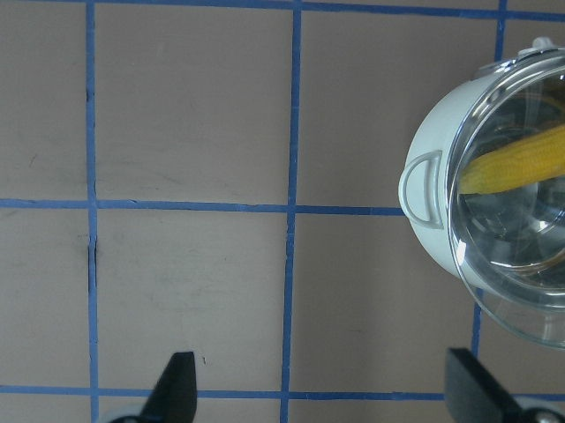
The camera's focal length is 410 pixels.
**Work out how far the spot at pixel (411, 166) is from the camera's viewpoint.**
37.5 cm.

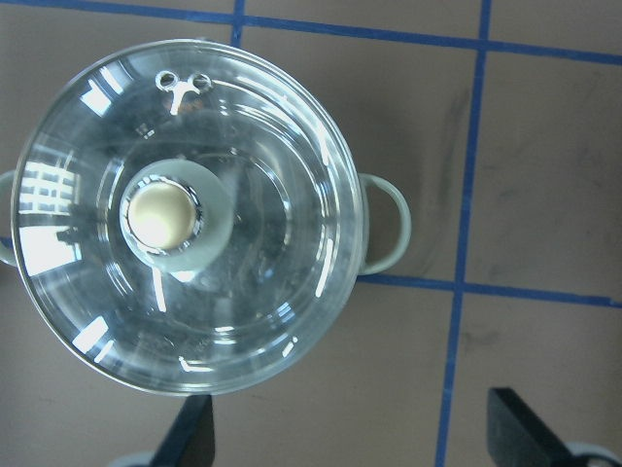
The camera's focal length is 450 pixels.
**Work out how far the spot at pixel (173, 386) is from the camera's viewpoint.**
31.4 cm.

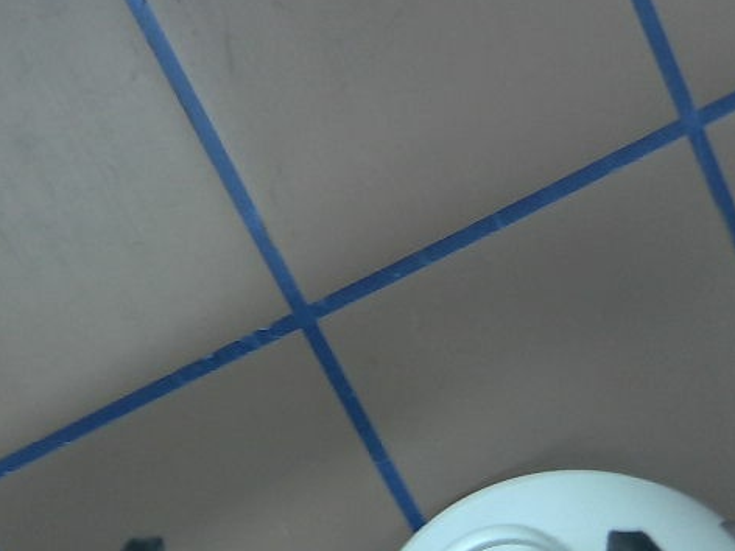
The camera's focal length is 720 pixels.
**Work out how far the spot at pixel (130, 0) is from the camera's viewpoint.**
37.6 cm.

